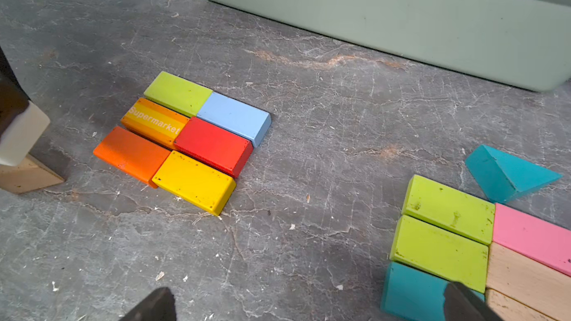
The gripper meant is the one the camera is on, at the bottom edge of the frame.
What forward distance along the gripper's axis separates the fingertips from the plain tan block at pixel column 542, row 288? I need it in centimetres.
6.3 cm
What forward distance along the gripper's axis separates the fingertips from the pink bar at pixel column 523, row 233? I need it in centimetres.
9.0 cm
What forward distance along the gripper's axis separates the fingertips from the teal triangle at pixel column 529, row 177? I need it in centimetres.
11.0 cm
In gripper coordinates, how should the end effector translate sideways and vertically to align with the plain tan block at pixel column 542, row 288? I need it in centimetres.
15.2 cm right, 6.6 cm down
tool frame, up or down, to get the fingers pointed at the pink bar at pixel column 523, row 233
down
